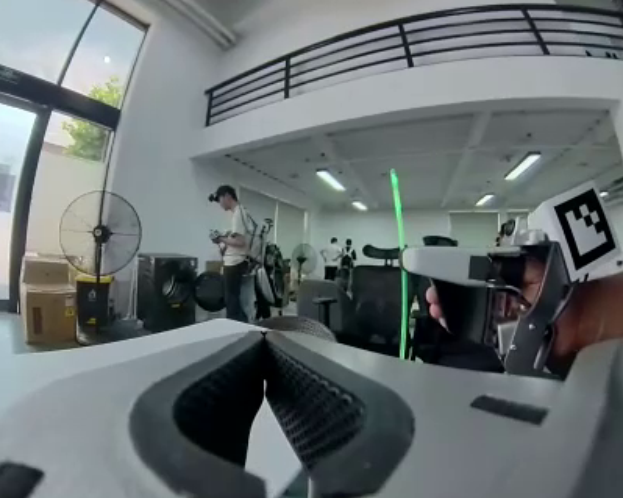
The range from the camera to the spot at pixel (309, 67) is 2.68 metres.
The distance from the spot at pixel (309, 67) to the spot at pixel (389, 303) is 3.04 metres.
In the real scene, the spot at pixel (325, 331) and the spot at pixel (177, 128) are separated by 3.60 metres, point to point.
